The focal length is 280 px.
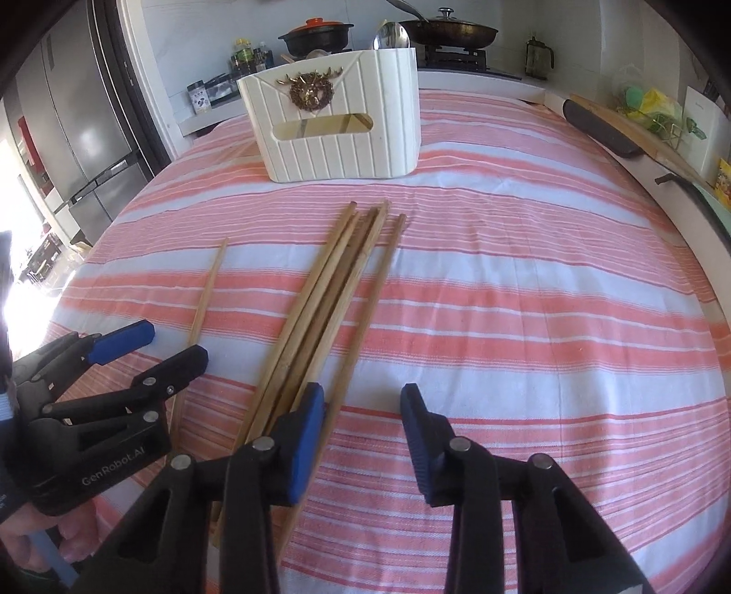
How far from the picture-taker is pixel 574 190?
0.207 metres

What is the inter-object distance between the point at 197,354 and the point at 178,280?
10.1 centimetres

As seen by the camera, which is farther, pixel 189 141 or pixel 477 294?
pixel 189 141

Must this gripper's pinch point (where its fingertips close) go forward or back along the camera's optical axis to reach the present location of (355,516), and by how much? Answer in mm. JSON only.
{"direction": "back", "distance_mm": 33}

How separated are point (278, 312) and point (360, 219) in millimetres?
94

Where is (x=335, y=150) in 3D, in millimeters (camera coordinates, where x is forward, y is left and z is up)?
(222, 23, 149)

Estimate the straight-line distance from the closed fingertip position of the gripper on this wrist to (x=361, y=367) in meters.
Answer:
0.014

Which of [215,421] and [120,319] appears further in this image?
[120,319]

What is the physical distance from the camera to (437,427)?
85mm

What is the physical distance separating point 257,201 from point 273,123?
0.263 ft

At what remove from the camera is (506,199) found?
0.202 metres

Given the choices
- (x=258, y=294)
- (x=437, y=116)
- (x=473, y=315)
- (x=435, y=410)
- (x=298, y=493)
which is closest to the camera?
(x=298, y=493)

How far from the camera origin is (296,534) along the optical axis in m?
0.092

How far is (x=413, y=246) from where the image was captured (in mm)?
182

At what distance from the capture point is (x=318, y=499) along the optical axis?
10.2 cm

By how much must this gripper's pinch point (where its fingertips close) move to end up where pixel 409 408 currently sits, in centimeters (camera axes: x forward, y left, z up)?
(-2.8, -1.7, 0.1)

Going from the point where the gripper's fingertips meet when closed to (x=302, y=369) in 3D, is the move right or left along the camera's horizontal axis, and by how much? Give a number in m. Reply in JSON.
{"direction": "left", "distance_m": 0.031}

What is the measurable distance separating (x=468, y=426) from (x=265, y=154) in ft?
0.940

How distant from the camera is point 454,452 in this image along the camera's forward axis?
70 mm

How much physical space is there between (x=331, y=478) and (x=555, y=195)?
288 millimetres

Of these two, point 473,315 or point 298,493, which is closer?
point 298,493

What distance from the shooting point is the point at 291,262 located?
18.7 cm

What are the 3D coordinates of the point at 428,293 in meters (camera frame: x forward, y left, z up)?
(0.158, -0.039, 0.013)

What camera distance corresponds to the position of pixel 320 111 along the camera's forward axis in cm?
19.0

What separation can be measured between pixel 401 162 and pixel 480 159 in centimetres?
9.5

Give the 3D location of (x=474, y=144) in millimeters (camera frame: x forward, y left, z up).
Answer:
(266, -133, 202)

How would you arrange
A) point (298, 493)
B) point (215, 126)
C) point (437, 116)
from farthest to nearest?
1. point (215, 126)
2. point (437, 116)
3. point (298, 493)
